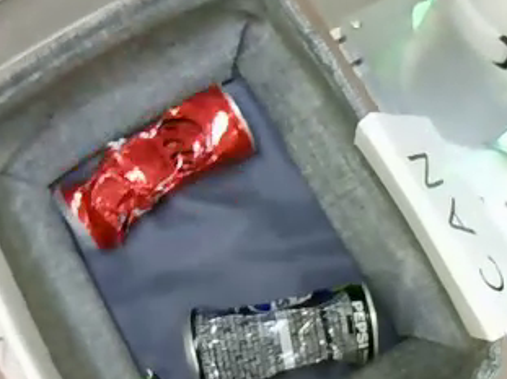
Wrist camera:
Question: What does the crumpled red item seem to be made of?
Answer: Thin metal, probably aluminium

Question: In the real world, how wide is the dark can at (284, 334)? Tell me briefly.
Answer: The true width of the dark can at (284, 334) is 3.9 cm.

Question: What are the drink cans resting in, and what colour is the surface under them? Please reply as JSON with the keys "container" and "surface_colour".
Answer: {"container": "grey fabric-sided bin", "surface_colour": "dark greyish blue"}

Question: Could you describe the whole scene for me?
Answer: Two crushed drink cans, one red and one dark with a silvery pattern, lie inside a grey fabric-sided bin with a dark bluish lining. A white label with handwritten letters is on the bin's right edge, and a whitish, translucent-looking object is partly visible beyond it.

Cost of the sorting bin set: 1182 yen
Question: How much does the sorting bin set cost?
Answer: The sorting bin set costs 1182 yen.

